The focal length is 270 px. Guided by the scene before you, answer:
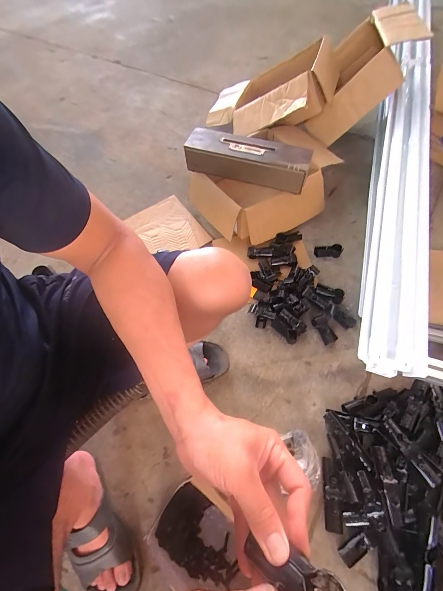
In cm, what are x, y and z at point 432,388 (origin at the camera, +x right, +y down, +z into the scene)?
(52.5, 23.1, 67.5)

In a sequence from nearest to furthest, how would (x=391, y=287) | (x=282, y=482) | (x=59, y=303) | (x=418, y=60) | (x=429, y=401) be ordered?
(x=282, y=482), (x=59, y=303), (x=429, y=401), (x=391, y=287), (x=418, y=60)

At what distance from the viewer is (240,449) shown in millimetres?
245

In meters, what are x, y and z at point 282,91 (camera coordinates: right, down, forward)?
(0.244, -0.817, 1.089)

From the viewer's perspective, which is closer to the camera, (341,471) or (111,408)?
(111,408)

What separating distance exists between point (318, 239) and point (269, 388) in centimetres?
54.1

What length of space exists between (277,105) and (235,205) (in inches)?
21.87

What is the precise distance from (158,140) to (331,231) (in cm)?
99.1

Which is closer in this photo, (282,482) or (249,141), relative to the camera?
(282,482)

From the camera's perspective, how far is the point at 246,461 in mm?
238

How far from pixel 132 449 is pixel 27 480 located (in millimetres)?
315

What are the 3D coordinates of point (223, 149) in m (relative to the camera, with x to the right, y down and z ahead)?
(0.007, -0.473, 0.883)

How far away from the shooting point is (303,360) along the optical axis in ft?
2.404

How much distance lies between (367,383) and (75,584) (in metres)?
0.764

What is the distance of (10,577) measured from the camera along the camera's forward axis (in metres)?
0.312

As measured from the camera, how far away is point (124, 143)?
1.434 m

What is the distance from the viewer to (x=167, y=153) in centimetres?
120.9

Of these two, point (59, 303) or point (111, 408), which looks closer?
point (59, 303)

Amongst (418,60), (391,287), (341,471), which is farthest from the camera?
(418,60)

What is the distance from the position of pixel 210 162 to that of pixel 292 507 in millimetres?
901

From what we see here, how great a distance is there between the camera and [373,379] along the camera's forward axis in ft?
2.333

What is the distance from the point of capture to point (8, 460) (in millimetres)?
354

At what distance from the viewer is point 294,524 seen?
23.1 cm
